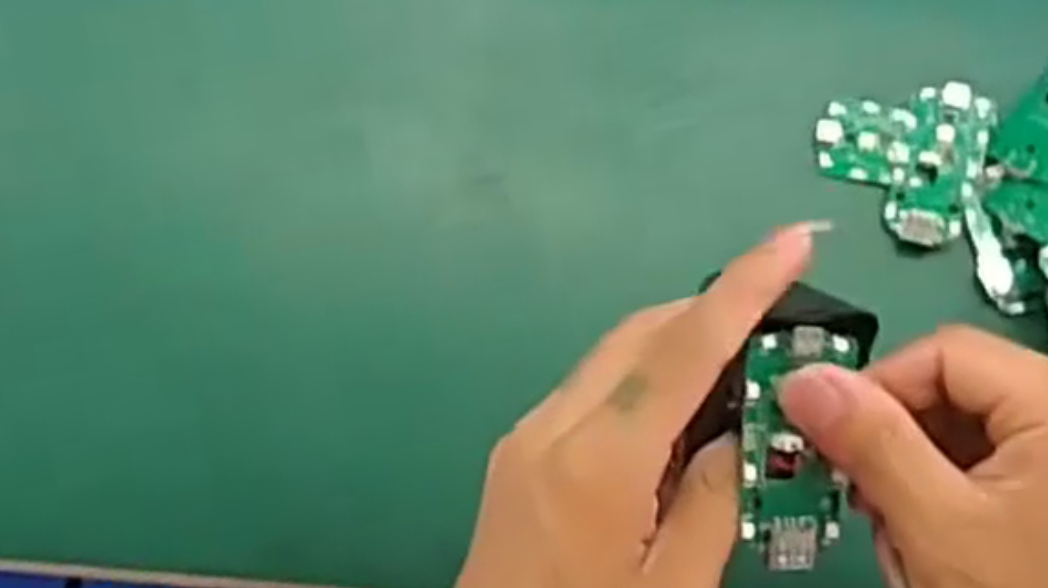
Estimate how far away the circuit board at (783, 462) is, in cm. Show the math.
Edge pixels: (822, 296), (772, 572)
Real span ~ 7.6 cm
Span in the image = sqrt((822 - 772)**2 + (572 - 296)**2) = 280 px
Focal length ~ 1260 px
Depth = focal length * real span / span in the image = 1260 * 7.6 / 280 = 34.2 cm
